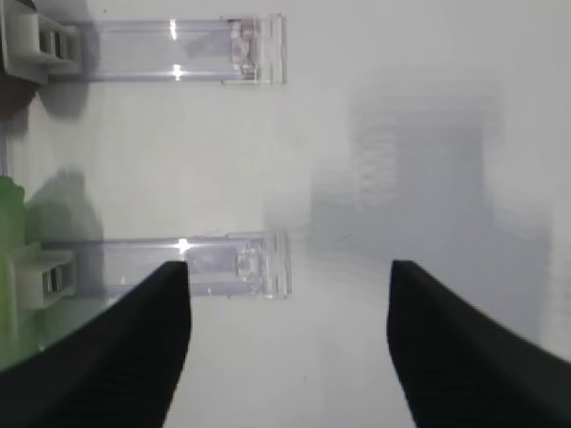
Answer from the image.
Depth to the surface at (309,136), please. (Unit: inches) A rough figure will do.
Roughly 11 in.

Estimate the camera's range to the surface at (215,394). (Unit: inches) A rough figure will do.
Roughly 11 in.

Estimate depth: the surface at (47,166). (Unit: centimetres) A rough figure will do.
Roughly 28 cm.

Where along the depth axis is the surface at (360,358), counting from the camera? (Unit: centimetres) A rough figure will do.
Roughly 28 cm.

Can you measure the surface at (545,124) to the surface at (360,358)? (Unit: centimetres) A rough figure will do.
Roughly 18 cm.

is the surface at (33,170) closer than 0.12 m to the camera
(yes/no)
No.

